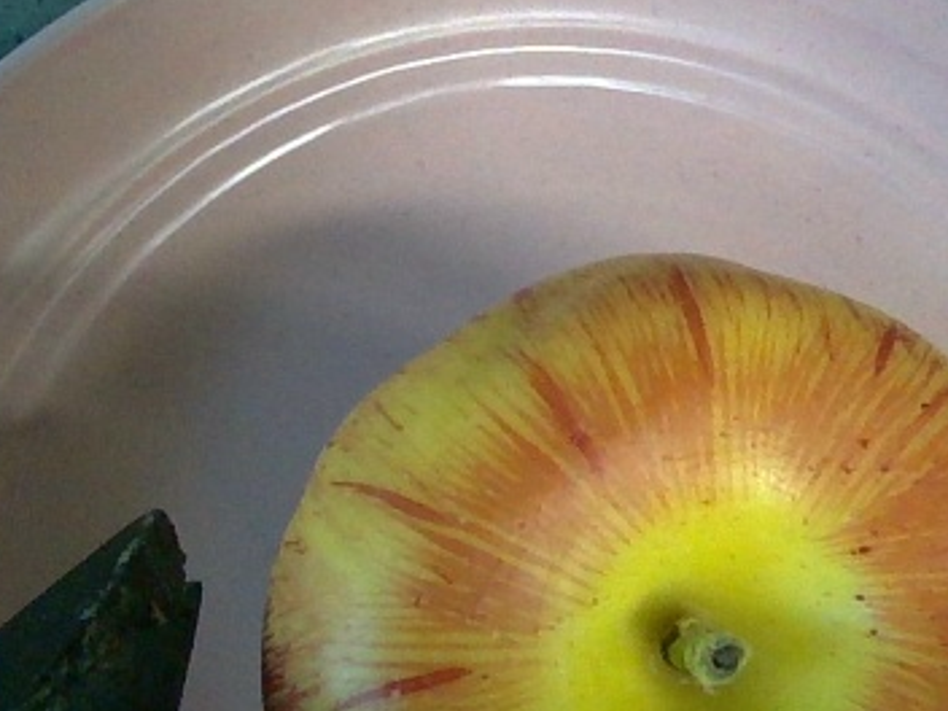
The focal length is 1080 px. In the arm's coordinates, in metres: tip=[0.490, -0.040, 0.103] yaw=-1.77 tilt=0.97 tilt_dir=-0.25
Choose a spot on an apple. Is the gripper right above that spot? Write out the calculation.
Apple: pixel (690, 610)
Spot straight below the gripper: (613, 527)
Gap right in the image ≈ 0.002 m
Gap up in the image ≈ -0.012 m
Image right, in the arm's axes = (cos(yaw), sin(yaw)) = (cos(-1.77), sin(-1.77)) = (-0.198, -0.980)
Image up, in the arm's axes = (-sin(yaw), cos(yaw)) = (0.980, -0.198)
Move = gap right · image right + gap up · image up = 0.002 · (-0.198, -0.980) + (-0.012) · (0.980, -0.198) = (-0.012, 0.000) m
Goal = tip + move = (0.490, -0.040) + (-0.012, 0.000) = (0.478, -0.040) m
Length of the move = √((-0.012)² + 0.000²) = 0.012 m
Lined up (within 0.02 m)? 0.012 < 0.02, so yes
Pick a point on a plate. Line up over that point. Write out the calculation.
Plate: pixel (378, 109)
Spot straight below the gripper: (613, 527)
Gap right in the image ≈ -0.026 m
Gap up in the image ≈ 0.065 m
Image right, in the arm's axes = (cos(yaw), sin(yaw)) = (cos(-1.77), sin(-1.77)) = (-0.198, -0.980)
Image up, in the arm's axes = (-sin(yaw), cos(yaw)) = (0.980, -0.198)
Move = gap right · image right + gap up · image up = -0.026 · (-0.198, -0.980) + 0.065 · (0.980, -0.198) = (0.069, 0.013) m
Goal = tip + move = (0.490, -0.040) + (0.069, 0.013) = (0.559, -0.027) m
Length of the move = √(0.069² + 0.013²) = 0.070 m
Already lined up (within 0.02 m)? 0.070 ≥ 0.02, so no
